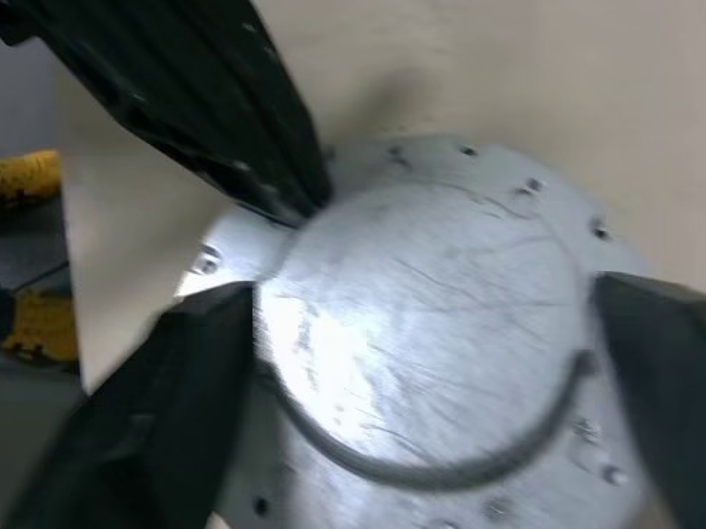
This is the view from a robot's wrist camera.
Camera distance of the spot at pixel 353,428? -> Approximately 4 in
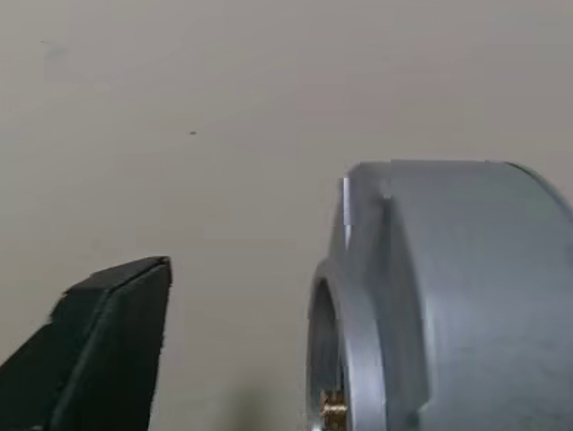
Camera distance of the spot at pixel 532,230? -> Approximately 3 in
